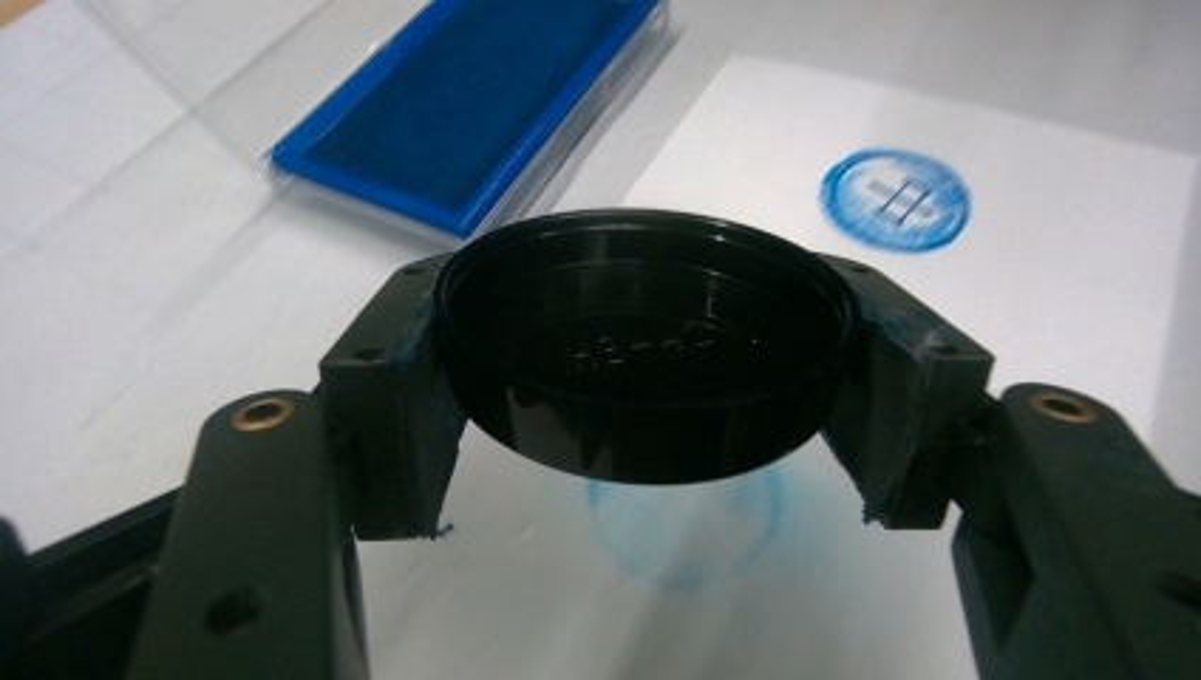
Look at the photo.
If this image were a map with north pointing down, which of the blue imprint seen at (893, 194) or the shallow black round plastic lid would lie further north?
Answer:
The shallow black round plastic lid
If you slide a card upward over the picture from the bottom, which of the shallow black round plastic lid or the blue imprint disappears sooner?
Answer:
The shallow black round plastic lid
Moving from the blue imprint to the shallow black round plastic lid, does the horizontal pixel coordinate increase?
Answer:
No
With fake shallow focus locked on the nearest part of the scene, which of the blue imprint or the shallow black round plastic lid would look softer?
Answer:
The blue imprint
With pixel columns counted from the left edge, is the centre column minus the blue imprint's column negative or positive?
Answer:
Negative
